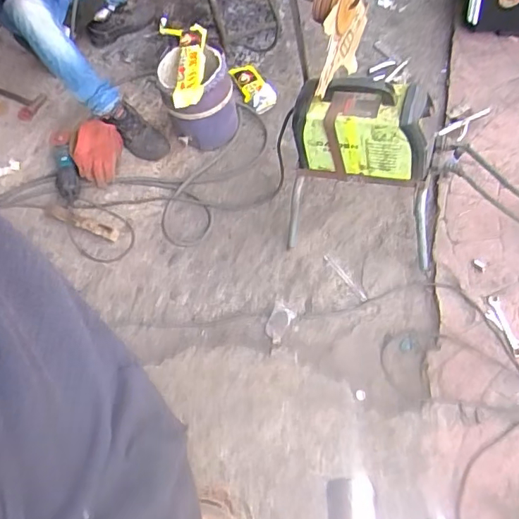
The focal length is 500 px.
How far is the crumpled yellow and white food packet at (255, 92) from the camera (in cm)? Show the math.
Opposite edges: (233, 67), (271, 109)
Actual span: about 19.3 cm
Span in the image = sqrt((271 - 233)^2 + (109 - 67)^2) = 57 px
Distance from the camera = focal length * actual span / span in the image = 500 * 19.3 / 57 = 169.3 cm
